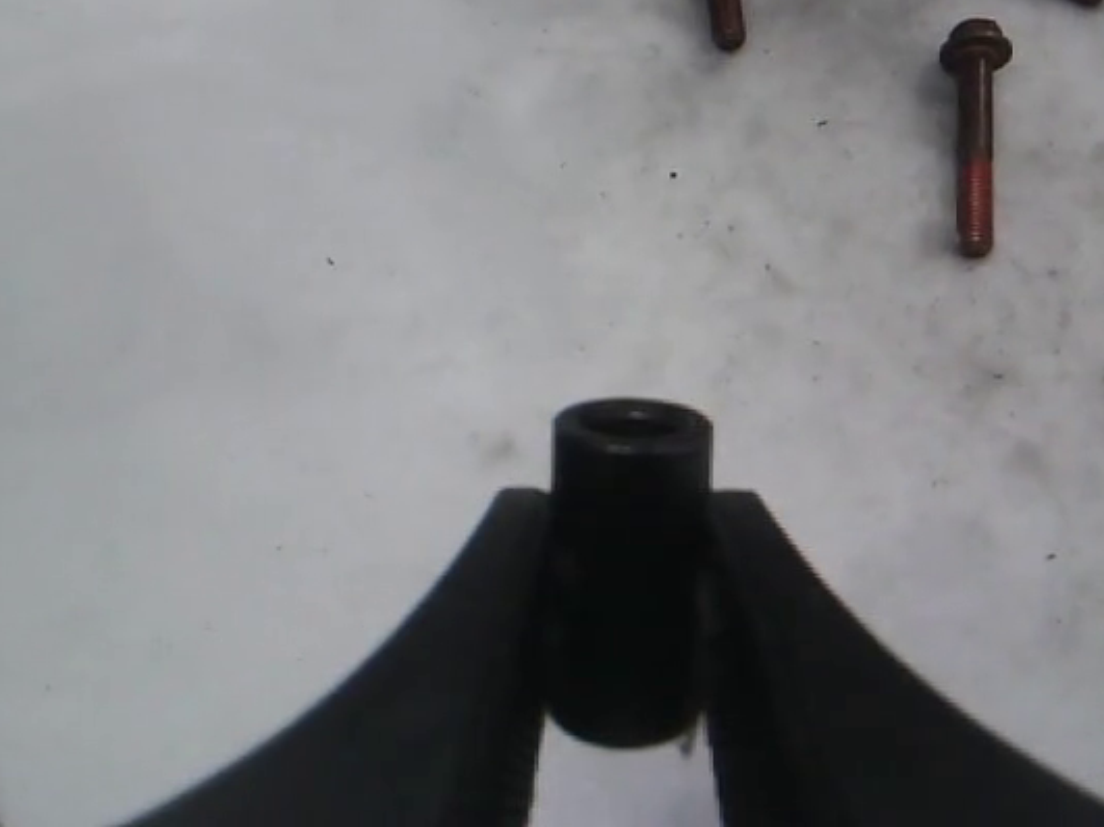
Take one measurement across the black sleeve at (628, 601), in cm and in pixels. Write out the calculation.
True span ≈ 3.7 cm
Endpoints: (623, 749), (635, 400)
Apparent span = sqrt((635 - 623)^2 + (749 - 400)^2) = 349 px
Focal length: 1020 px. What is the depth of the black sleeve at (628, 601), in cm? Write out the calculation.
Depth = focal length * true span / apparent span = 1020 * 3.7 / 349 = 10.8 cm
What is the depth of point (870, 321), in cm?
27.6
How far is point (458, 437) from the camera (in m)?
0.247
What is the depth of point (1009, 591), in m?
0.248
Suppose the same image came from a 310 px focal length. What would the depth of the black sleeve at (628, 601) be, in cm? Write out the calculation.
Depth = focal length * true span / apparent span = 310 * 3.7 / 349 = 3.3 cm
